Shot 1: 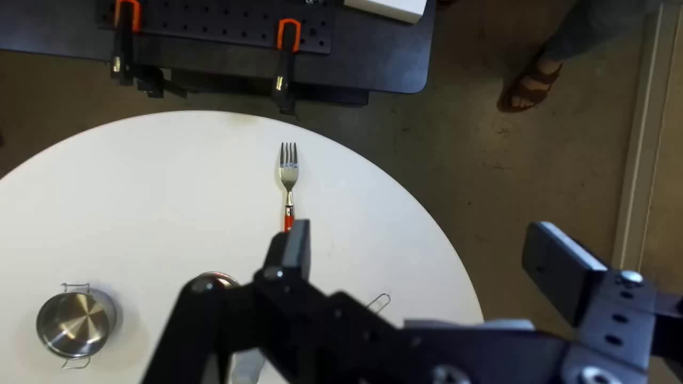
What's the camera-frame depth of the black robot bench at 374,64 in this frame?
22.8in

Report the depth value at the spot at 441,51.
52.3in

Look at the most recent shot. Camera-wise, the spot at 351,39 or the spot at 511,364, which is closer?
the spot at 511,364

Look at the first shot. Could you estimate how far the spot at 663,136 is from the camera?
51.5in

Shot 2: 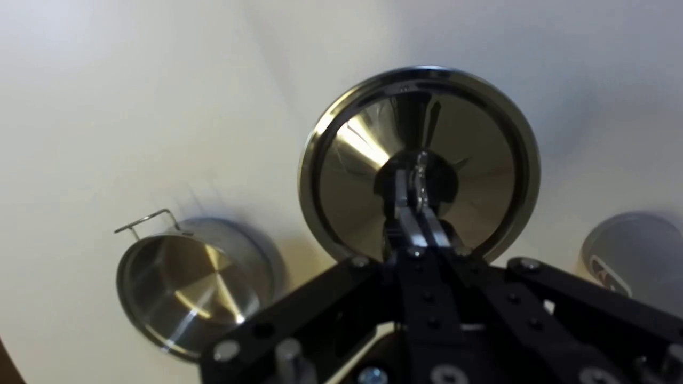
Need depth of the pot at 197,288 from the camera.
11.2in

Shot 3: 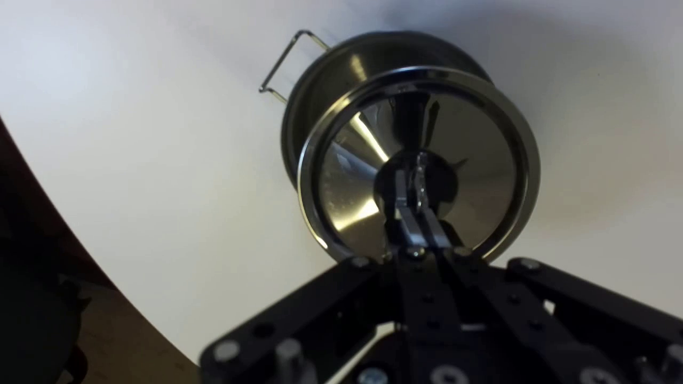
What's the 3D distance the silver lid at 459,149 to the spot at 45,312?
35.4in

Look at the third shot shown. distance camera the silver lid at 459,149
6.8in

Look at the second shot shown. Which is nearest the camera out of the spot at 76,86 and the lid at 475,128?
the lid at 475,128

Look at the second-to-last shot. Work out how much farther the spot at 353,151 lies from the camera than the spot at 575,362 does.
3.9in

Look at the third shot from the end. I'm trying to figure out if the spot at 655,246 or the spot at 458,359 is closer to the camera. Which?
the spot at 458,359

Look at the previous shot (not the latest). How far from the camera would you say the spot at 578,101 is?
7.8in

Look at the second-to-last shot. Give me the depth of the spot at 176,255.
10.7in

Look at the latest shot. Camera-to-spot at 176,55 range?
8.2in

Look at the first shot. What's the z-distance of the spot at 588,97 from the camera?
53.7in

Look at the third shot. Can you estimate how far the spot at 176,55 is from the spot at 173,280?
6.4in

